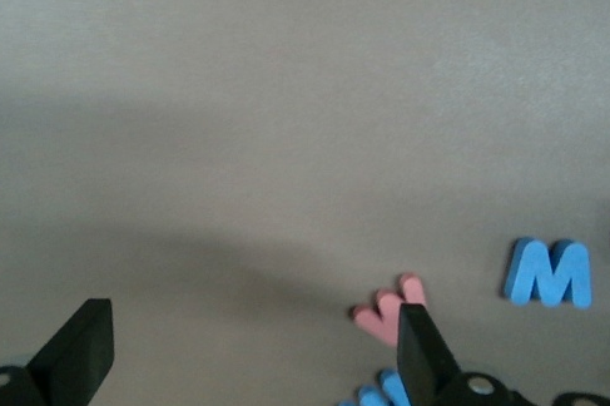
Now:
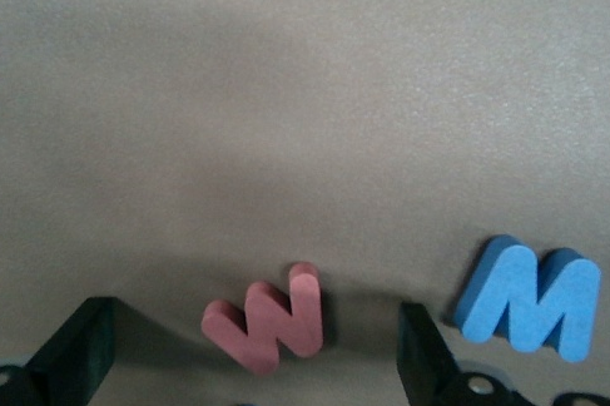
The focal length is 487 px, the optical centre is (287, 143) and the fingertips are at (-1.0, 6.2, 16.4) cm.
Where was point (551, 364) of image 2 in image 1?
[570, 311]
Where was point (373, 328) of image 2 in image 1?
[458, 306]
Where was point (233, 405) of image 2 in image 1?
[378, 370]
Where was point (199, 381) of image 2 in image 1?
[355, 357]
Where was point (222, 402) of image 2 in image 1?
[371, 369]
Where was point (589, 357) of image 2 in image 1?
[593, 303]
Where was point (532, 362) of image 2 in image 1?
[558, 313]
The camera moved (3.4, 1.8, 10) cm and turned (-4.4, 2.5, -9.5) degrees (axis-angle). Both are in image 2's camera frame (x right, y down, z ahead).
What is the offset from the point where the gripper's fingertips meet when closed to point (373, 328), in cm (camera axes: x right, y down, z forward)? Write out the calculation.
Same point in image 1: (458, 306)
Lens distortion: small
With the camera's turn undone = (458, 306) rotated by (4.4, -2.5, 9.5) degrees = (406, 287)
Shift in y = 287 - 328 = -41 px
Pixels from centre = 287 - 143 = 144 px
Depth = (focal length * move down - pixels from centre * move ahead) / shift = (487 * 1.8 - 144 * 10) / (-41) = (876.6 - 1440) / (-41) = -563.4 / (-41) = 13.7 cm
Right of the camera = (x - centre x) * depth / focal length = (373 - 287) * 13.7 / 487 = 2.4 cm
Down from the camera = (y - centre y) * depth / focal length = (328 - 143) * 13.7 / 487 = 5.2 cm
Offset = (right, down, depth) - fingertips = (2.4, 5.2, 13.7) - (-1.0, 6.2, 16.4) = (3.4, -1.0, -2.7) cm
Between the fingers? maybe
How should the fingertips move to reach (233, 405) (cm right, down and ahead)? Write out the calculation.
Same point in image 1: (378, 370)
Lens distortion: small
With the camera's turn undone = (378, 370) rotated by (4.4, -2.5, 9.5) degrees = (320, 335)
Shift in x = 320 - 233 = 87 px
Pixels from centre = 320 - 287 = 33 px
Depth = (focal length * move right - pixels from centre * move ahead) / shift = (487 * 3.4 - 33 * 10) / 87 = (1655.8 - 330) / 87 = 1325.8 / 87 = 15.2 cm
Right of the camera = (x - centre x) * depth / focal length = (233 - 287) * 15.2 / 487 = -1.7 cm
Down from the camera = (y - centre y) * depth / focal length = (405 - 143) * 15.2 / 487 = 8.2 cm
Offset = (right, down, depth) - fingertips = (-1.7, 8.2, 15.2) - (-1.0, 6.2, 16.4) = (-0.7, 2.0, -1.2) cm
Between the fingers? no
